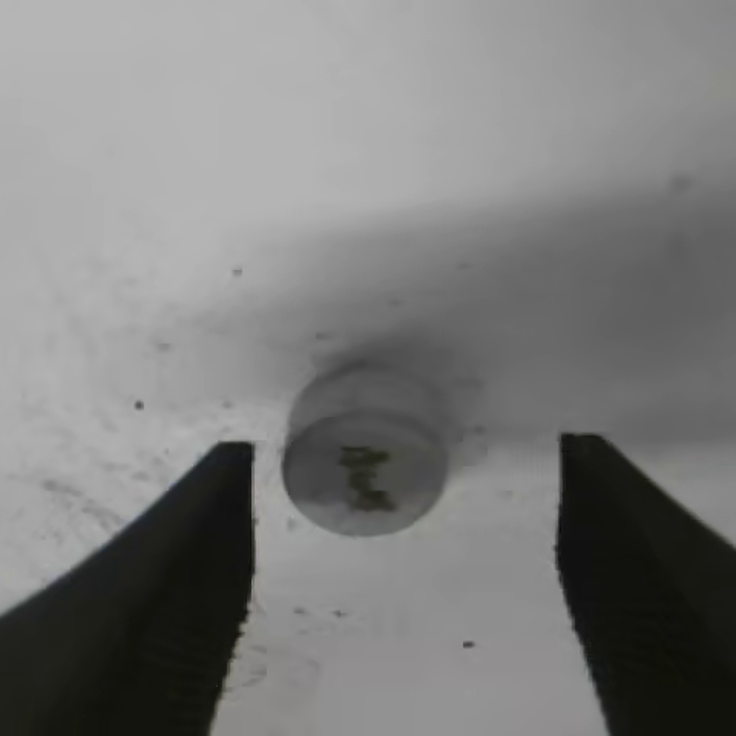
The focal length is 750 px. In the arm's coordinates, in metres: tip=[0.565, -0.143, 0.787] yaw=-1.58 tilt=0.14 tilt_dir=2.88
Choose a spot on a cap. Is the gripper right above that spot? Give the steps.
Cap: at (365, 466)
Spot straight below the gripper: (410, 477)
Error right in the picture ≈ -0.008 m
Error up in the picture ≈ 0.002 m
Picture right, in the arm's axes = (cos(yaw), sin(yaw)) = (cos(-1.58), sin(-1.58)) = (-0.009, -1.000)
Picture up, in the arm's axes = (-sin(yaw), cos(yaw)) = (1.000, -0.009)
Move = error right × picture right + error up × picture up = -0.008 × (-0.009, -1.000) + 0.002 × (1.000, -0.009) = (0.002, 0.008) m
New position = tip + move = (0.565, -0.143) + (0.002, 0.008) = (0.567, -0.135) m
Length of the move = √(0.002² + 0.008²) = 0.008 m
Lined up (within 0.02 m)? 0.008 < 0.02, so yes
